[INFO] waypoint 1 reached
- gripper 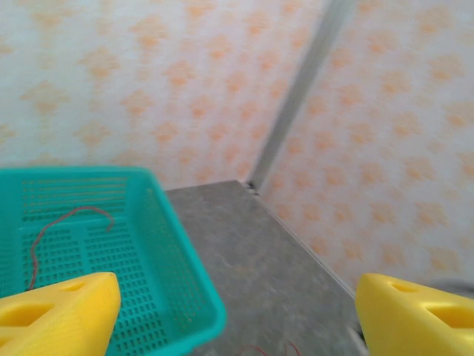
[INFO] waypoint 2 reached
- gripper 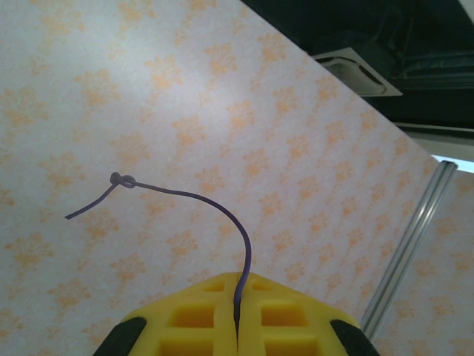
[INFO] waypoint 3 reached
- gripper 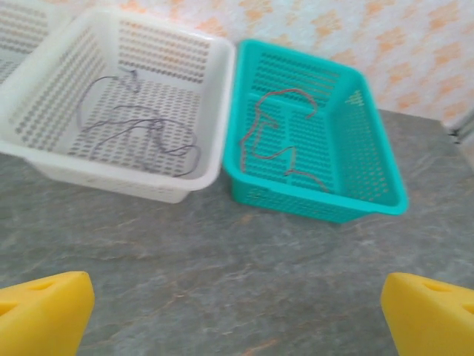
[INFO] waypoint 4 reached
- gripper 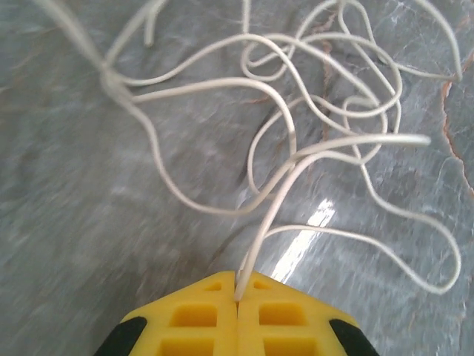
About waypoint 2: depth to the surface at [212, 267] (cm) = 55.7
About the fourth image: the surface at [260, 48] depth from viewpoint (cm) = 11.7
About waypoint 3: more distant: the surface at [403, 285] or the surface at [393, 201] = surface at [393, 201]
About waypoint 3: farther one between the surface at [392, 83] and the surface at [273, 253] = surface at [392, 83]
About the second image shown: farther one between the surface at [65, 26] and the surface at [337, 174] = surface at [337, 174]
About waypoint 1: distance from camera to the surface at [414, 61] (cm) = 57.0
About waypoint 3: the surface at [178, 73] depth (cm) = 57.4
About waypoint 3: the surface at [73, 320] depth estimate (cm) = 8.5
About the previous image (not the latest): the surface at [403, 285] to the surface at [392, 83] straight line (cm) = 71.3
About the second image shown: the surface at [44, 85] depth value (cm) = 36.8
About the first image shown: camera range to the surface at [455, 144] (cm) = 53.7
